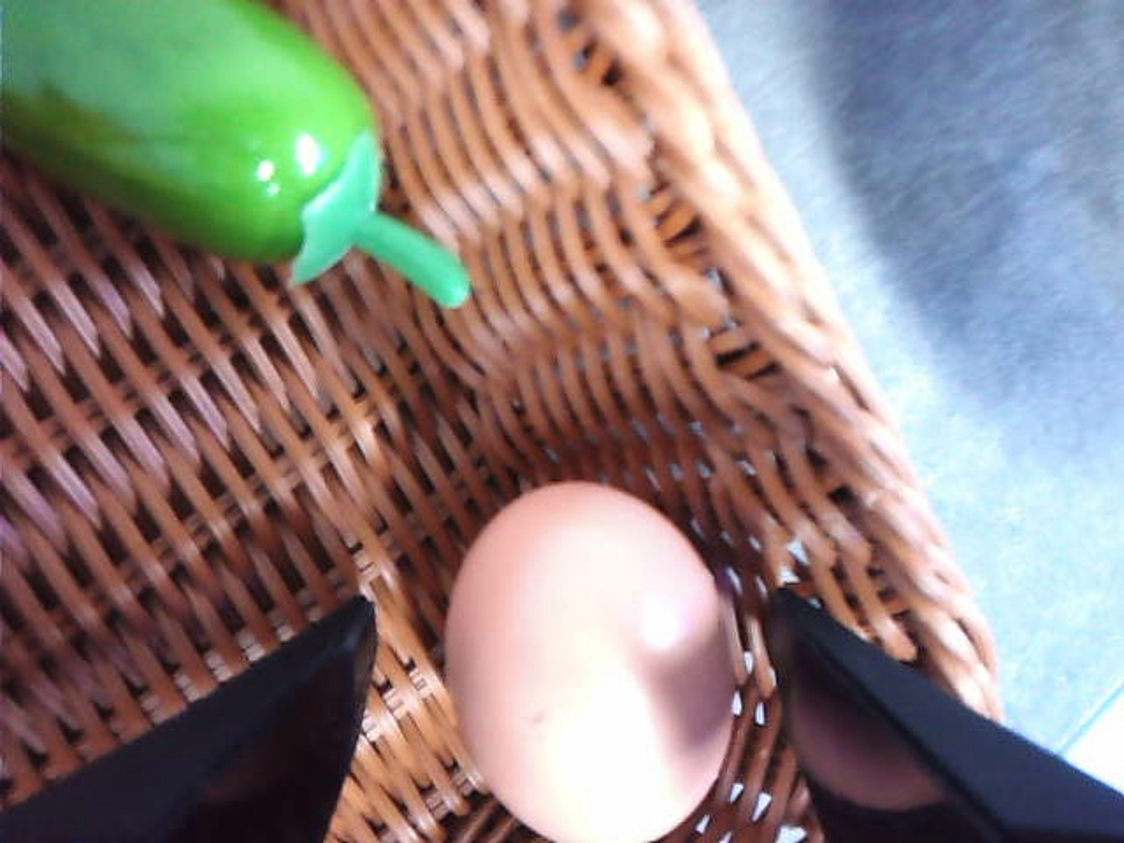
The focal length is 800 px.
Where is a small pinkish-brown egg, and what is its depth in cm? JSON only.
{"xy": [589, 659], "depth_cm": 10.9}
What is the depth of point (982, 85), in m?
0.19
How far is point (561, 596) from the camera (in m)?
0.11
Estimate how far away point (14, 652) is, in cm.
11.6
